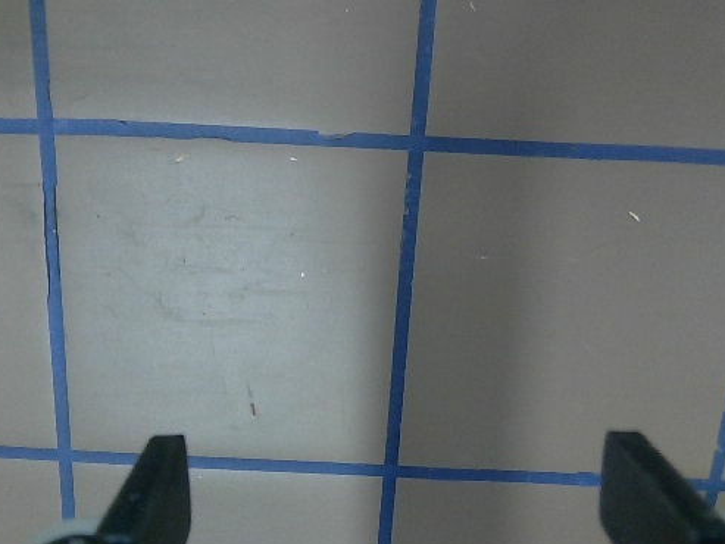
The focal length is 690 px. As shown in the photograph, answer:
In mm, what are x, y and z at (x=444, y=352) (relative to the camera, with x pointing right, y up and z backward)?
(58, -57, -486)

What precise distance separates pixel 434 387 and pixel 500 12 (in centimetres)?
25.4

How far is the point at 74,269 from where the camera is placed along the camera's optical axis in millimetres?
467

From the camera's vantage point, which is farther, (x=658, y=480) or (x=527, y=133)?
(x=527, y=133)

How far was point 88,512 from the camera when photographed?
51.6 cm

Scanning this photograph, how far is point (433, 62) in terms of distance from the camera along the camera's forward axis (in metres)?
0.436

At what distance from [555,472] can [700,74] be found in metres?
0.292

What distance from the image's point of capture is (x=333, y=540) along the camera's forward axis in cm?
52.4

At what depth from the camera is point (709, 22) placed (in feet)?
1.418

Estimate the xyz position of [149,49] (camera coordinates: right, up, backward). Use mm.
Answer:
(-134, 140, -431)

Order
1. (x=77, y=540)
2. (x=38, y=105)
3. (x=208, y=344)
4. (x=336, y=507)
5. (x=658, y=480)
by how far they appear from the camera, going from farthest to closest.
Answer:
1. (x=336, y=507)
2. (x=208, y=344)
3. (x=38, y=105)
4. (x=658, y=480)
5. (x=77, y=540)

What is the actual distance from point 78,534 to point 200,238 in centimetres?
37.1

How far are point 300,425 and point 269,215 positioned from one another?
0.512 feet

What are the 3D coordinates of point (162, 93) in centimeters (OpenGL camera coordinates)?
(-12.8, 11.4, -43.8)

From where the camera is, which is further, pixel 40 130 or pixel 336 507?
pixel 336 507

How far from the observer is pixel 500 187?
457 millimetres

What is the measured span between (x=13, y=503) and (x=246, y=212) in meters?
0.290

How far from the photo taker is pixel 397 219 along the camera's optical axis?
0.462 m

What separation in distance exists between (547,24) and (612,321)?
0.667 ft

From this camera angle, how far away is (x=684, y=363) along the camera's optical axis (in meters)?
0.491

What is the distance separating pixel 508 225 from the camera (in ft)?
1.520

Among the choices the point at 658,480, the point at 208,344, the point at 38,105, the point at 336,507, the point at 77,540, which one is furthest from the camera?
the point at 336,507

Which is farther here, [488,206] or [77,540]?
[488,206]
